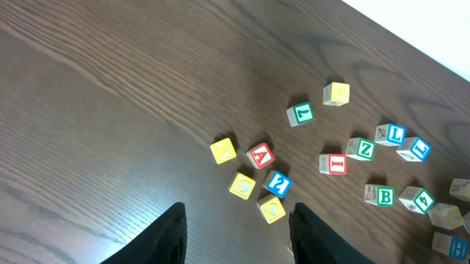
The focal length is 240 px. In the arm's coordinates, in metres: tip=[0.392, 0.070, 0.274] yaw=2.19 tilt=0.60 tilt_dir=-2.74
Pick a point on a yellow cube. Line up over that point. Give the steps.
Yellow cube: at (222, 149)
Where the gripper would land: (208, 175)
Offset right in the image ≈ 0.018 m
Offset up in the image ≈ 0.040 m
Image right, in the arm's axes = (cos(yaw), sin(yaw)) = (cos(2.19), sin(2.19)) = (-0.580, 0.814)
Image up, in the arm's axes = (-sin(yaw), cos(yaw)) = (-0.814, -0.580)
Move = offset right × image right + offset up × image up = 0.018 × (-0.580, 0.814) + 0.040 × (-0.814, -0.580) = (-0.043, -0.009) m
Target = tip + move = (0.392, 0.070) + (-0.043, -0.009) = (0.349, 0.061) m
Length of the move = √((-0.043)² + (-0.009)²) = 0.044 m
Already lined up (within 0.02 m)? 0.044 ≥ 0.02, so no
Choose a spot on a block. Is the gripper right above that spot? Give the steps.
Block: at (413, 151)
Where the gripper would land: (208, 175)
Offset right in the image ≈ 0.330 m
Offset up in the image ≈ 0.042 m
Image right, in the arm's axes = (cos(yaw), sin(yaw)) = (cos(2.19), sin(2.19)) = (-0.580, 0.814)
Image up, in the arm's axes = (-sin(yaw), cos(yaw)) = (-0.814, -0.580)
Move = offset right × image right + offset up × image up = 0.330 × (-0.580, 0.814) + 0.042 × (-0.814, -0.580) = (-0.226, 0.244) m
Target = tip + move = (0.392, 0.070) + (-0.226, 0.244) = (0.166, 0.314) m
Length of the move = √((-0.226)² + 0.244²) = 0.333 m
Lined up (within 0.02 m)? 0.333 ≥ 0.02, so no
